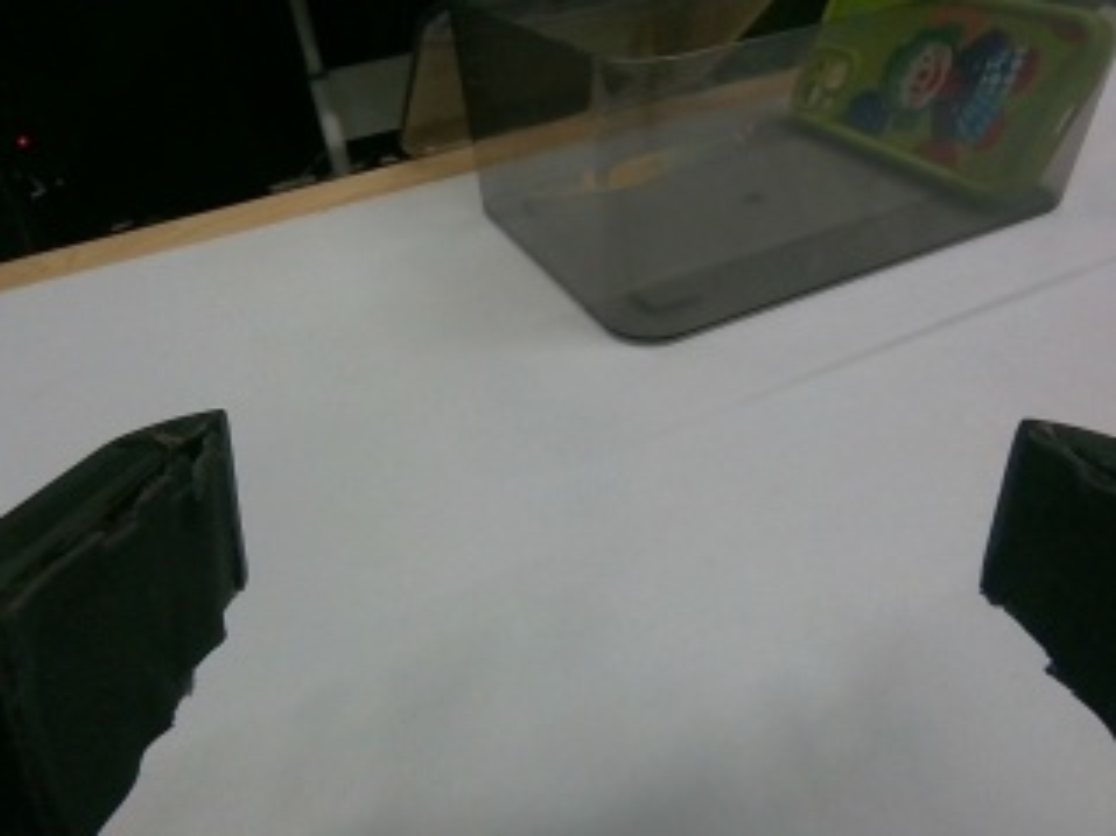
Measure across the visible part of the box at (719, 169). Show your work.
True size ≈ 25.0 cm
Opposite edges: (481, 169), (1068, 169)
Size in the image = 1068 − 481 = 587 px
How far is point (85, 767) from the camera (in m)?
0.063
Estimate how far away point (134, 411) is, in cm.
27.9
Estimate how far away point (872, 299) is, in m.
0.287
